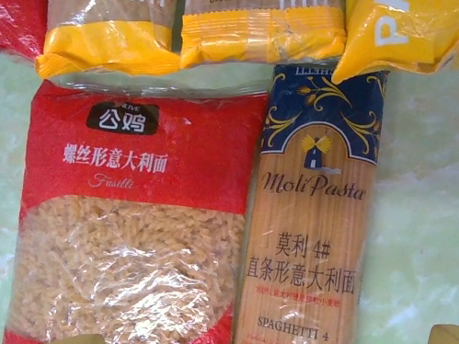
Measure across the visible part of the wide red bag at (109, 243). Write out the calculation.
Physical span ≈ 16.5 cm
Opposite edges: (18, 232), (238, 260)
Span in the image = √((238 − 18)² + (260 − 232)²) = 222 px
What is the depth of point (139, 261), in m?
0.236
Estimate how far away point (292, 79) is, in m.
0.241
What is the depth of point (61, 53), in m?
0.210
